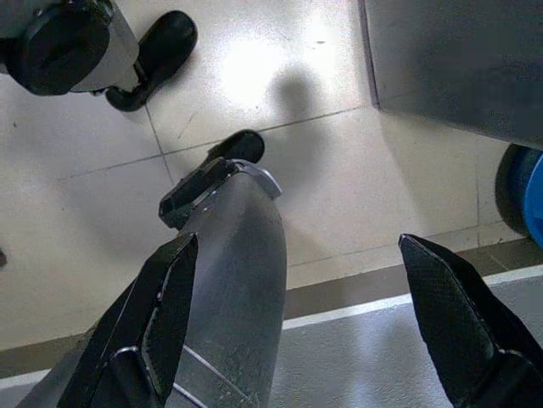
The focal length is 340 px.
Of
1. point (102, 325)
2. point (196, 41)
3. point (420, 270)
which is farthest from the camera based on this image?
point (196, 41)

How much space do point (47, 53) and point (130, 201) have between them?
0.47 meters

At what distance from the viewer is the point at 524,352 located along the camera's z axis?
65 mm

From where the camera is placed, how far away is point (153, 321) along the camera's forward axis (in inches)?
2.90

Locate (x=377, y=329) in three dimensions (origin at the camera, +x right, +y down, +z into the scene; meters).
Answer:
(0.195, 0.243, 0.632)

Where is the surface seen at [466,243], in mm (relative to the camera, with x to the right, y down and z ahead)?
(392, 92, 688)

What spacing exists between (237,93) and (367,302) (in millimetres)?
472

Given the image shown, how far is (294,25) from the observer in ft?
1.89

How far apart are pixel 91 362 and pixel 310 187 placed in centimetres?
61.7

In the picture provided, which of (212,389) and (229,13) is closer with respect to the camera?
(212,389)

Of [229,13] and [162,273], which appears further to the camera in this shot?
[229,13]

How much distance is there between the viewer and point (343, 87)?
60.4cm

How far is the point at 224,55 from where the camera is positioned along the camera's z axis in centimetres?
59.5

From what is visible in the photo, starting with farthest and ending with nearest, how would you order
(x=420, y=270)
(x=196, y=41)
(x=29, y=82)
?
(x=196, y=41) > (x=29, y=82) > (x=420, y=270)

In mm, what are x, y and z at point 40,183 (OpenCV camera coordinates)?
(-456, -29, 672)

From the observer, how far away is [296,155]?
651mm

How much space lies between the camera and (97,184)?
67.5 cm

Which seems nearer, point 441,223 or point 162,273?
point 162,273

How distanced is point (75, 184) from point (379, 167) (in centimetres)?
59.4

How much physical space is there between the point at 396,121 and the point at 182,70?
39.4cm

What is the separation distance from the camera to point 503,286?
0.65 meters

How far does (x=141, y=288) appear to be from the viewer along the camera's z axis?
7.9 centimetres

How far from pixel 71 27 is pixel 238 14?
1.250 feet
